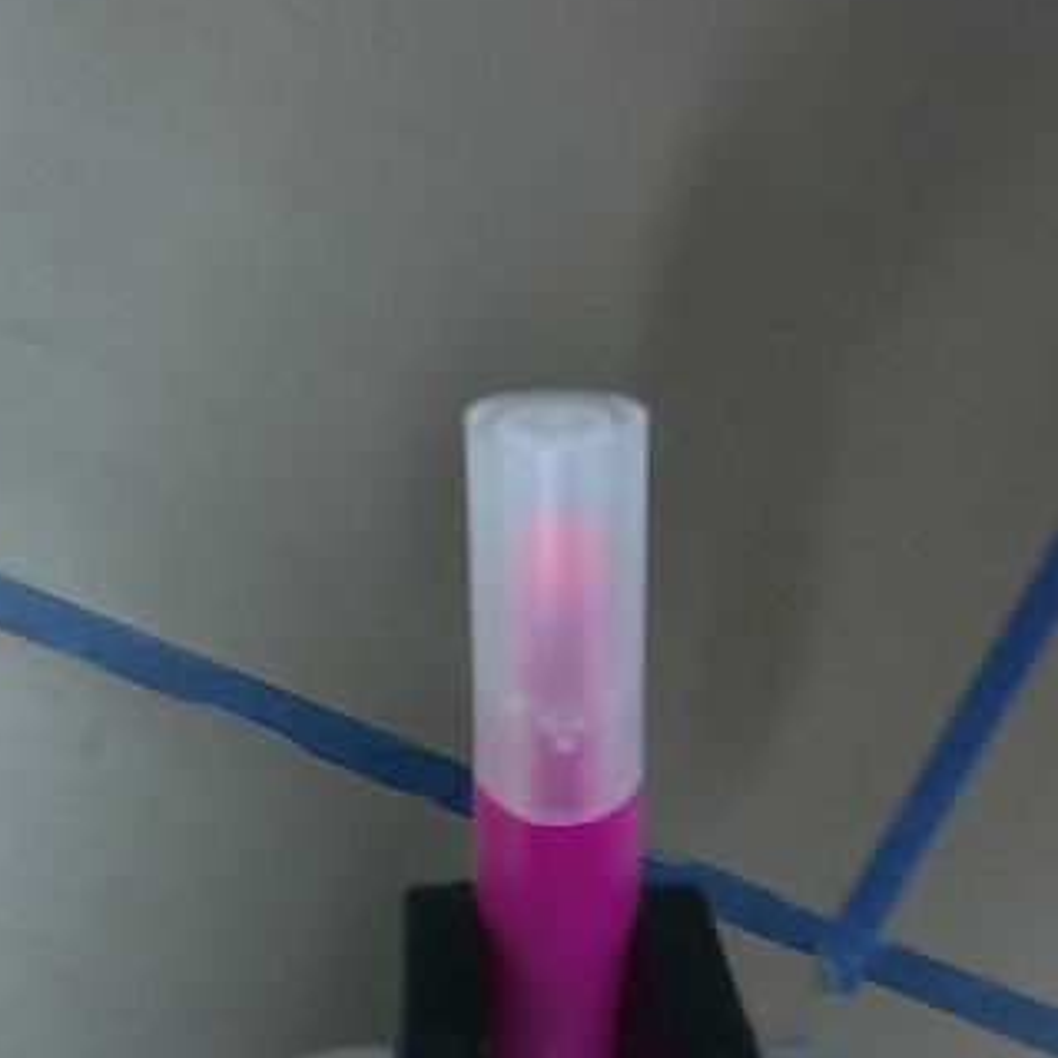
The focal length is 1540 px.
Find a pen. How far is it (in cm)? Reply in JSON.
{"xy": [552, 456], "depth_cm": 14.0}
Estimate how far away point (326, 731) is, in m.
0.30
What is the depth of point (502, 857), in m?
0.15
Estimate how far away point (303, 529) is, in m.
0.29
